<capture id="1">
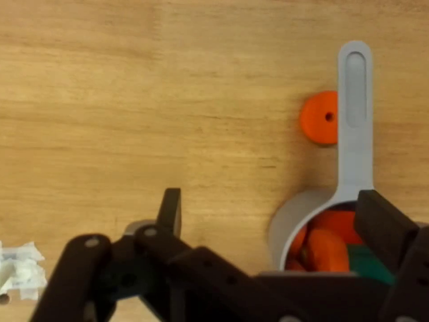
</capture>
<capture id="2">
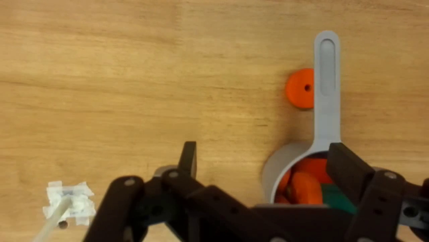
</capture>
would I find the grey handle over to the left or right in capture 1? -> right
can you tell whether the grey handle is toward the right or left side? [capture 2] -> right
